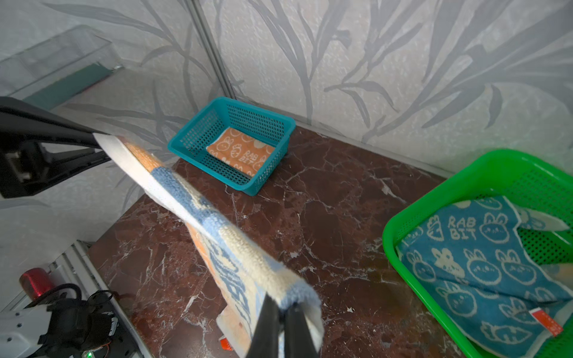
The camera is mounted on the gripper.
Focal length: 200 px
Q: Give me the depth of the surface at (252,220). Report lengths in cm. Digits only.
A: 56.7
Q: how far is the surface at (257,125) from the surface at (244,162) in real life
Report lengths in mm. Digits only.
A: 135
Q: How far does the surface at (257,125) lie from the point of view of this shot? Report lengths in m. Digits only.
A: 0.702
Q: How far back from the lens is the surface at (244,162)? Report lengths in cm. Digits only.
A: 66.2
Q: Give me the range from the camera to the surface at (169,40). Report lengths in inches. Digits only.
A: 25.5
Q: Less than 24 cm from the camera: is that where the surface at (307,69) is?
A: no
